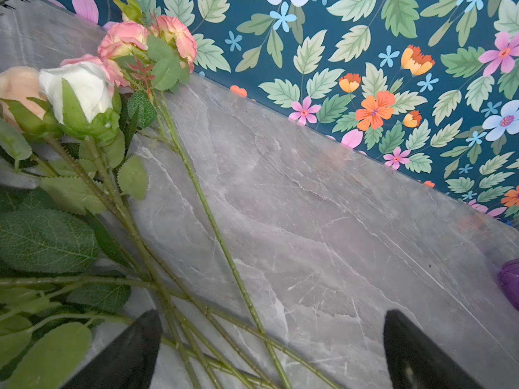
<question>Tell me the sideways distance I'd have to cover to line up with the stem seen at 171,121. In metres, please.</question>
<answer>left by 0.136 meters</answer>
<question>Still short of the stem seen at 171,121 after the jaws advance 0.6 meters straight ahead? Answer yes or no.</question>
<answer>no</answer>
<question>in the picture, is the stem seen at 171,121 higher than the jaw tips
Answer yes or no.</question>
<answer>yes</answer>
